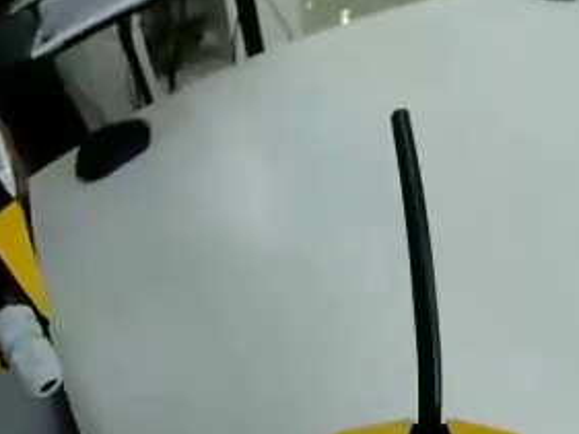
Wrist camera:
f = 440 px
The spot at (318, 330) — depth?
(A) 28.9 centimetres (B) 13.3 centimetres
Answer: (A)
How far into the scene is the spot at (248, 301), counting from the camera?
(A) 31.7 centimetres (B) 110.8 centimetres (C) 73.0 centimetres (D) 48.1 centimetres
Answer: (A)
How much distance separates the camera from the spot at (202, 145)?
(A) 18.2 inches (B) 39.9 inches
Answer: (A)
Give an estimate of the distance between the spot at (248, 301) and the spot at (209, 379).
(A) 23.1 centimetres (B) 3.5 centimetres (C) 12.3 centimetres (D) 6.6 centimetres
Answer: (D)
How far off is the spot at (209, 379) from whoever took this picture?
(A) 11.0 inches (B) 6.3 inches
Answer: (A)
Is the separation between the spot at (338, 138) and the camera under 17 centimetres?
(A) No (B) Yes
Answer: (A)
